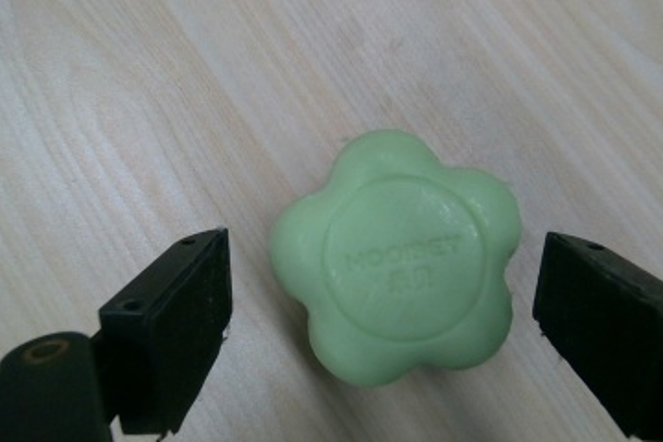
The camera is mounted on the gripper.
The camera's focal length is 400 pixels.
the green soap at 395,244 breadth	6.1 cm
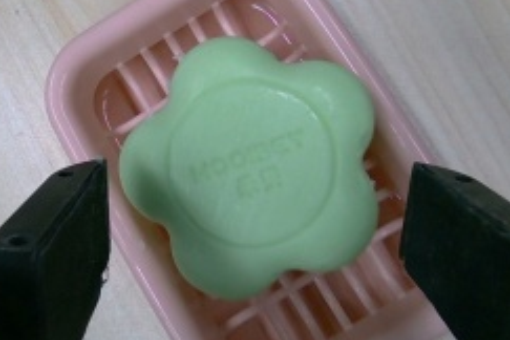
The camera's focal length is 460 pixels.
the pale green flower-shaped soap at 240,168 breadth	5.8 cm
